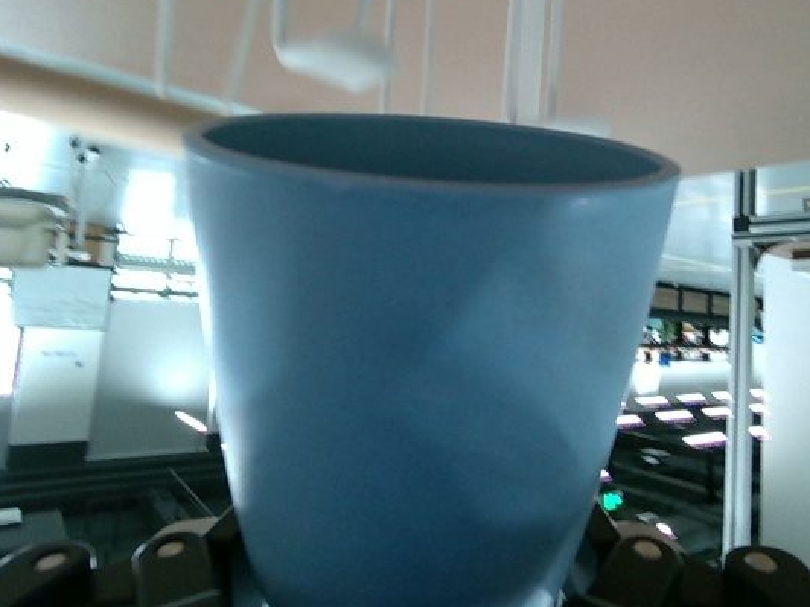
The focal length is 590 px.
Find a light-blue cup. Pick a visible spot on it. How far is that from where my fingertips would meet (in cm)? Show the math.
Where the fingertips would meet: at (426, 475), depth ≈ 16.4 cm
Light-blue cup: at (430, 283), depth ≈ 7.6 cm
Forward = object depth - fingertip depth = 7.6 - 16.4 = -8.8 cm
Right of the fingertips ≈ 0.6 cm
Down from the fingertips ≈ -5.8 cm
Straight-line distance = √(forward² + right² + down²) = √((-8.8)² + 0.6² + (-5.8)²) = 10.6 cm
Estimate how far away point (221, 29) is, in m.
0.463
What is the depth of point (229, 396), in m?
0.097
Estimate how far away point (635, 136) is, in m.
0.652
